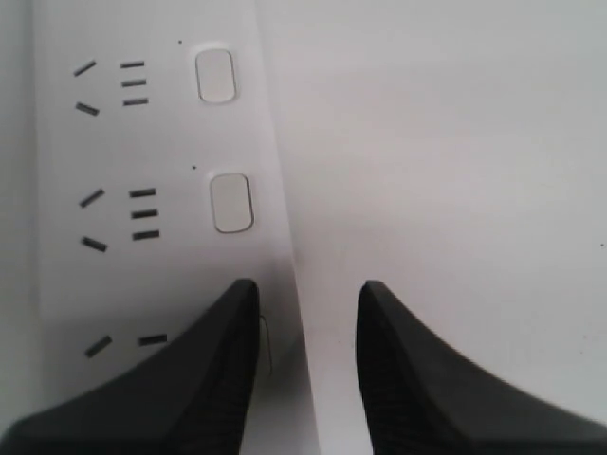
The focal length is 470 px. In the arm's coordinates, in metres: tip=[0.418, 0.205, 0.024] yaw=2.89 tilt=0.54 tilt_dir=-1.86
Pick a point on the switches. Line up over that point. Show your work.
Switches: at (266, 343)
Spot straight below the gripper: (305, 334)
Offset right in the image ≈ -0.012 m
Offset up in the image ≈ -0.002 m
Image right, in the arm's axes = (cos(yaw), sin(yaw)) = (cos(2.89), sin(2.89)) = (-0.969, 0.249)
Image up, in the arm's axes = (-sin(yaw), cos(yaw)) = (-0.249, -0.969)
Move = offset right · image right + offset up · image up = -0.012 · (-0.969, 0.249) + (-0.002) · (-0.249, -0.969) = (0.012, -0.001) m
Goal = tip + move = (0.418, 0.205) + (0.012, -0.001) = (0.430, 0.204) m
Distance to move = √(0.012² + (-0.001)²) = 0.012 m
Lined up before the move (within 0.02 m)? 0.012 < 0.02, so yes
